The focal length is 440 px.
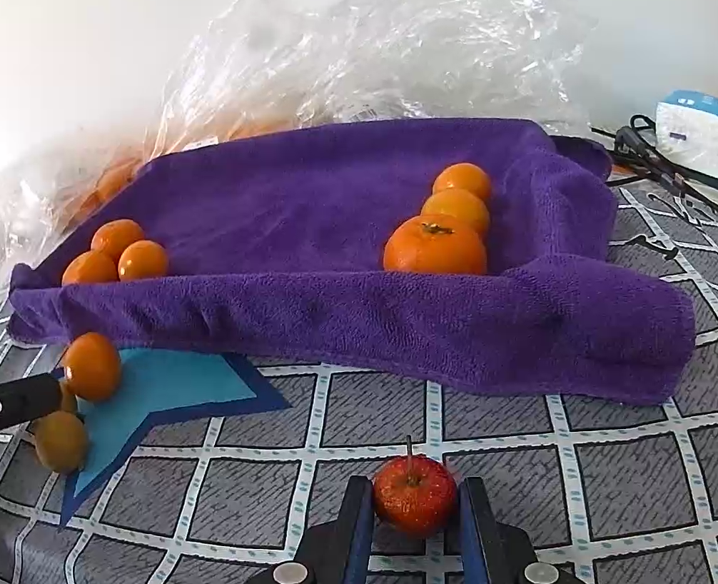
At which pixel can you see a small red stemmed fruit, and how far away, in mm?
(414, 491), 101 mm

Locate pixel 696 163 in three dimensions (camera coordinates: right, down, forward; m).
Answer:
(0.277, -0.127, 0.284)

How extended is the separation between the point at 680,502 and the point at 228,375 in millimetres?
178

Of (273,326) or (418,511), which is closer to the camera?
(418,511)

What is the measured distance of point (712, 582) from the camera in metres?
0.071

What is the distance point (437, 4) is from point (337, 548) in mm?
423

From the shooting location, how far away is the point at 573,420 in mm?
129

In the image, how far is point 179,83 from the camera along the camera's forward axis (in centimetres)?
42.1

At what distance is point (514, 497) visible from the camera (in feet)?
0.369

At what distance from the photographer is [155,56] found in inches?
17.51

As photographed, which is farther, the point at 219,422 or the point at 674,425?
the point at 219,422

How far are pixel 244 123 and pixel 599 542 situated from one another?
17.06 inches

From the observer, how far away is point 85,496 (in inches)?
5.57

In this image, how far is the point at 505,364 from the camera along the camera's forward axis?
14.1 centimetres

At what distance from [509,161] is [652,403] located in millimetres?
196

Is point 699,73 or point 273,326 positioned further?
point 699,73

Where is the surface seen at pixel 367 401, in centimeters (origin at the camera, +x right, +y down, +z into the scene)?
(0.3, 3.9, 15.5)

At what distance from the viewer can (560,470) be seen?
0.115 metres
